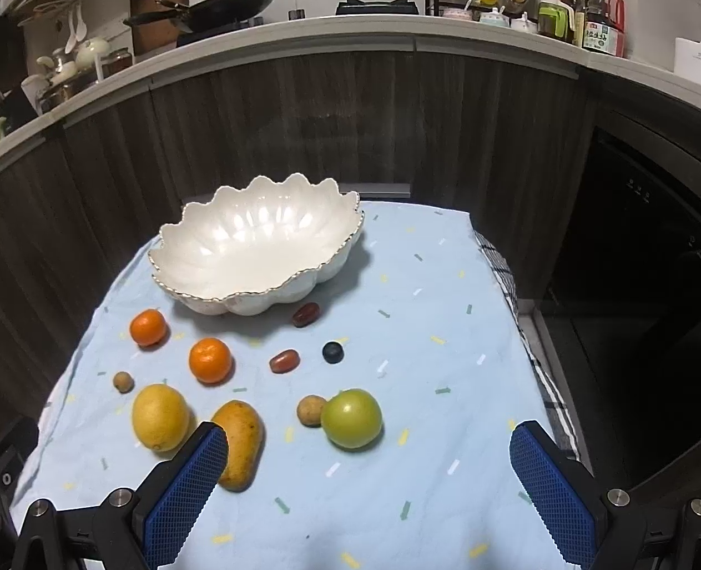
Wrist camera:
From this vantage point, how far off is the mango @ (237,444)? About 9.2 inches
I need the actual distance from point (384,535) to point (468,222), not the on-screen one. About 16.8 inches
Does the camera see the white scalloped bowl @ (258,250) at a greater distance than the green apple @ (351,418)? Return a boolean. True
